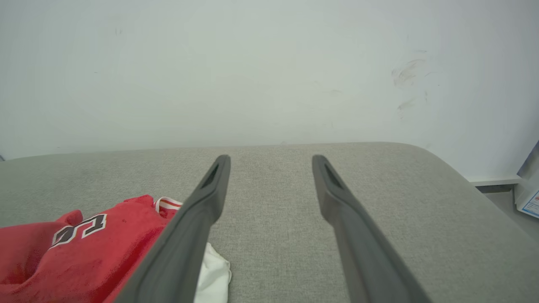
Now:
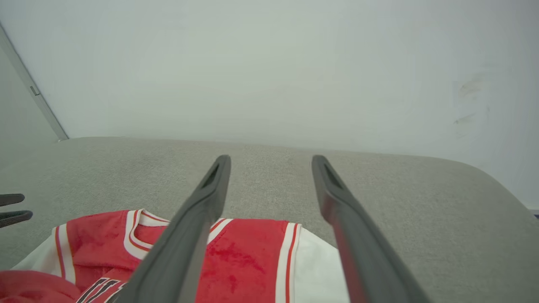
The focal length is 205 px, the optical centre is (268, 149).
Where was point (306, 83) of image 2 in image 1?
[256, 81]
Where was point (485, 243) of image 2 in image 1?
[426, 214]
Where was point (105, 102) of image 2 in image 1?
[43, 118]
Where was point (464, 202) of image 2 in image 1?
[407, 178]
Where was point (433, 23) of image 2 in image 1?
[366, 17]
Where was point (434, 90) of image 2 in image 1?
[376, 79]
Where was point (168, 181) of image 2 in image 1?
[108, 193]
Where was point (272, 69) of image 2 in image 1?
[220, 69]
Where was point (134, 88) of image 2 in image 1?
[74, 99]
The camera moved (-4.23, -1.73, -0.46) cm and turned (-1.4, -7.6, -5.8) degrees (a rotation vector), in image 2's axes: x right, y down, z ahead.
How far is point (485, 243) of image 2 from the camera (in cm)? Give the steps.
In image 1: (426, 214)
Lens distortion: too large to triangulate
Depth by eye: about 25.1 cm
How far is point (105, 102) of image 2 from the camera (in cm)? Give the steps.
In image 1: (43, 118)
Lens distortion: too large to triangulate
Depth by eye: about 70.6 cm
